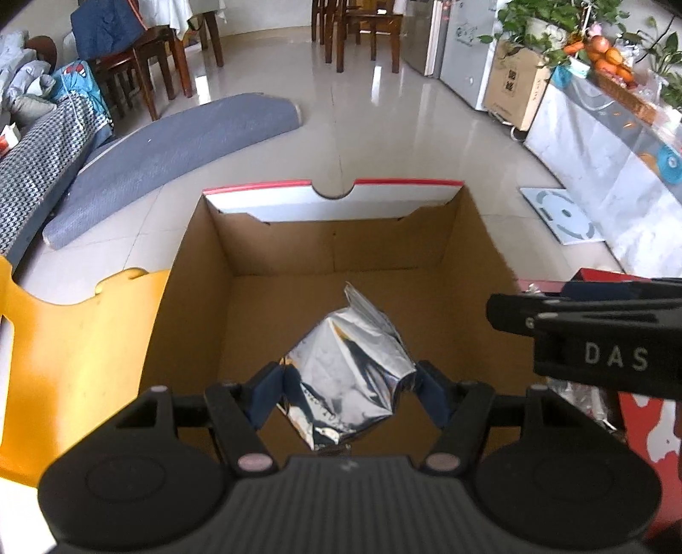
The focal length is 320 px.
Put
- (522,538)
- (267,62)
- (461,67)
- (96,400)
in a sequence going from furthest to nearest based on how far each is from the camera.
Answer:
(267,62), (461,67), (96,400), (522,538)

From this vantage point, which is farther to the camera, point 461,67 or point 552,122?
point 461,67

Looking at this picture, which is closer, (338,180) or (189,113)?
(338,180)

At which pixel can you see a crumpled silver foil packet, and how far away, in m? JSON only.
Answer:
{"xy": [348, 371], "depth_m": 0.139}

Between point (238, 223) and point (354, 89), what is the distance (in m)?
1.522

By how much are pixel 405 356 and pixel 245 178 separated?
35.95 inches

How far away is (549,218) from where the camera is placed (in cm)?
81.9

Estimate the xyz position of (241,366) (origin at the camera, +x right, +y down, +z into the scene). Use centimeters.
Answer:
(-10.0, 6.9, 28.0)

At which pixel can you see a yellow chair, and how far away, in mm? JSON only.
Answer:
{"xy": [81, 341], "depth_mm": 293}

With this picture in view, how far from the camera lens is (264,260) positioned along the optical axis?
0.321 metres

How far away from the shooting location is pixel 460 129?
1.168 meters

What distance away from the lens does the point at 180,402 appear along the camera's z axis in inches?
3.39

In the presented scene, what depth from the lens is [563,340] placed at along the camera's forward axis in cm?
7.9

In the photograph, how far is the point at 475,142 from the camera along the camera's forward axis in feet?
3.624

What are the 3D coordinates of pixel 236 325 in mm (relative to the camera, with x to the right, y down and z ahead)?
(-112, 33, 305)

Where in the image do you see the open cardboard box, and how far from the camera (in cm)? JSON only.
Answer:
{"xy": [333, 256], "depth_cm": 32.0}

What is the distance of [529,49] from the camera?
0.818 metres

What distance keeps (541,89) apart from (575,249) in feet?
2.278

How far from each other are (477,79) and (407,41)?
103.8 cm

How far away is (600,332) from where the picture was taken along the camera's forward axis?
0.216 ft
